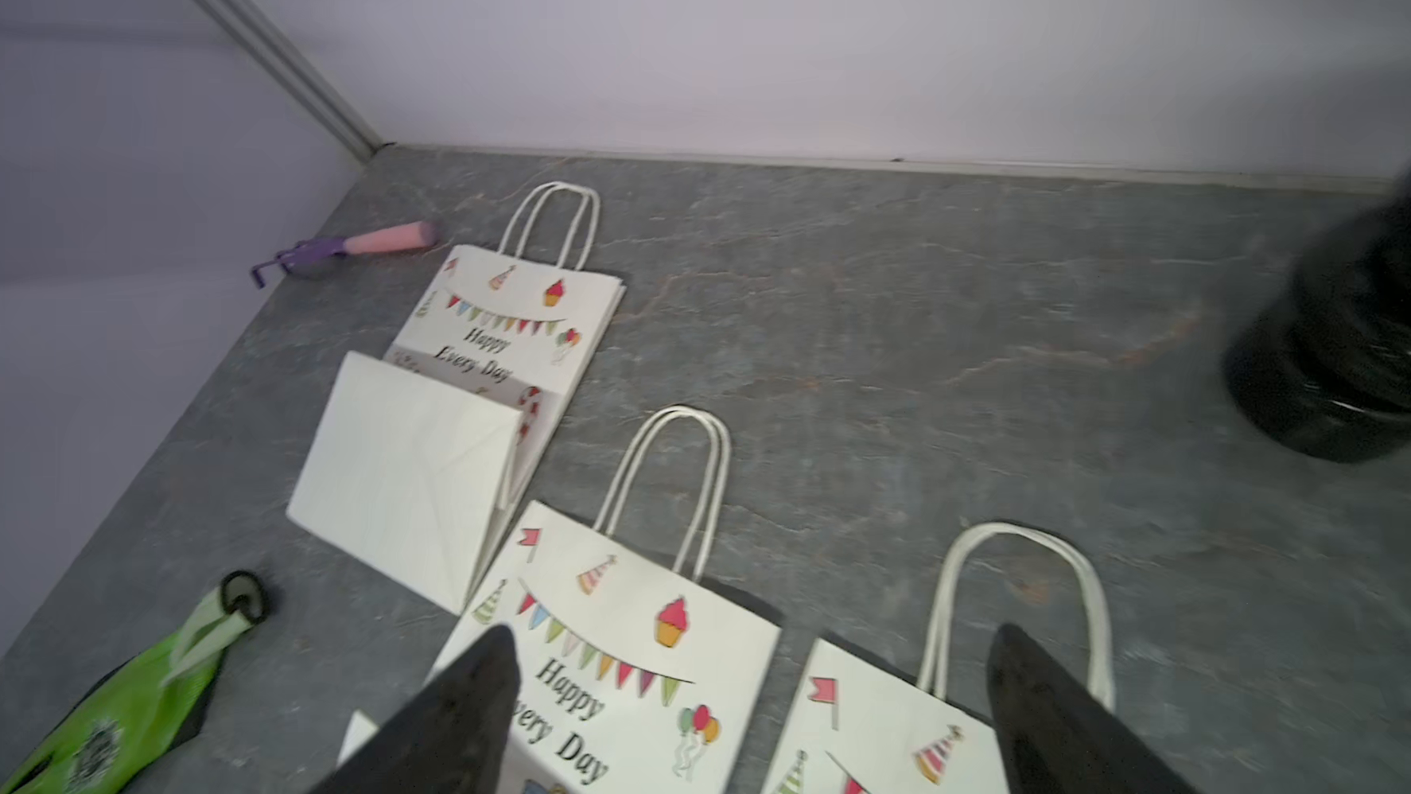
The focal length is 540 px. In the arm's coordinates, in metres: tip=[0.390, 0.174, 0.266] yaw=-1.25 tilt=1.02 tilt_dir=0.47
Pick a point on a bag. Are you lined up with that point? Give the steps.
Bag: at (644, 659)
Spot straight below the gripper: (852, 690)
Offset right in the image: about -0.130 m
Offset up in the image: about 0.015 m
Image right, in the arm's axes = (cos(yaw), sin(yaw)) = (cos(-1.25), sin(-1.25)) = (0.315, -0.949)
Image up, in the arm's axes = (-sin(yaw), cos(yaw)) = (0.949, 0.315)
Move = offset right * image right + offset up * image up = -0.130 * (0.315, -0.949) + 0.015 * (0.949, 0.315) = (-0.027, 0.128) m
Target = tip + move = (0.390, 0.174) + (-0.027, 0.128) = (0.363, 0.302) m
Length of the move = sqrt((-0.027)^2 + 0.128^2) = 0.131 m
Lined up (within 0.02 m)? 0.131 >= 0.02, so no
